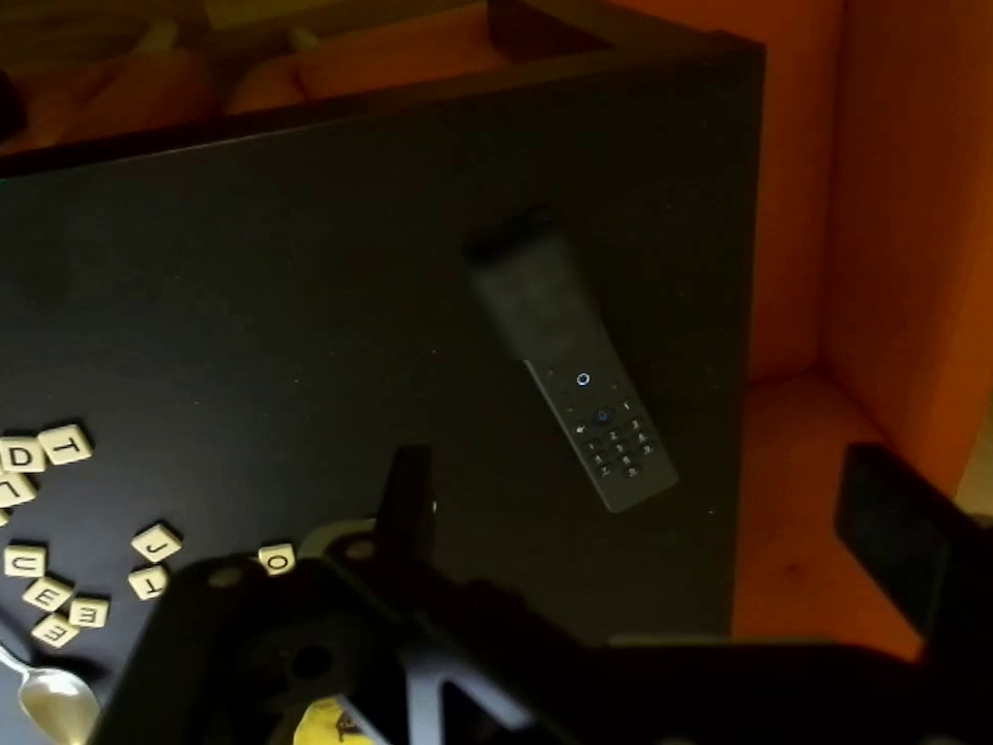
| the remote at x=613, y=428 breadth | 4.4 cm |
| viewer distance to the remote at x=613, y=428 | 41.0 cm |
